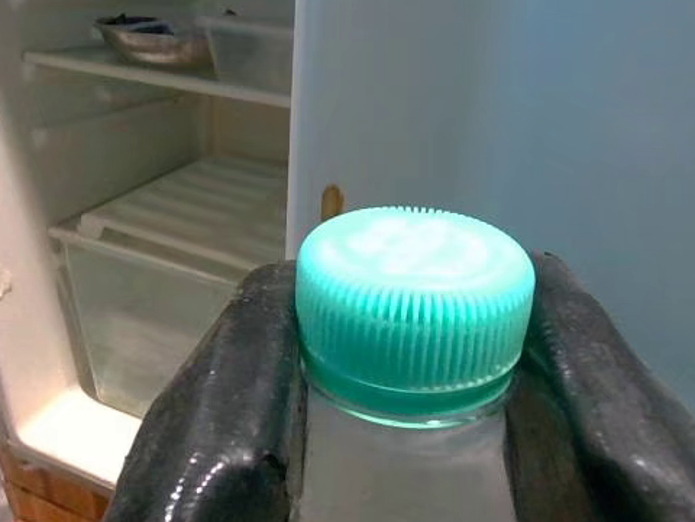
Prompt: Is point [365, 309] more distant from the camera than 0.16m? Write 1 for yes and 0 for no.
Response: 0

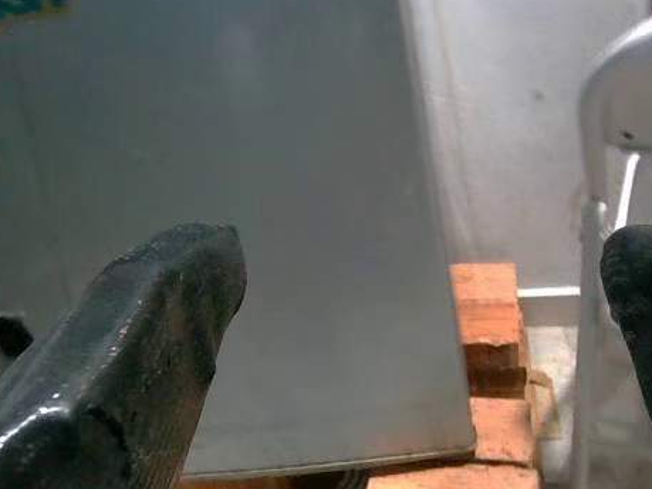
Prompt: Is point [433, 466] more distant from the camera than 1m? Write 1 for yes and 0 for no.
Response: 0

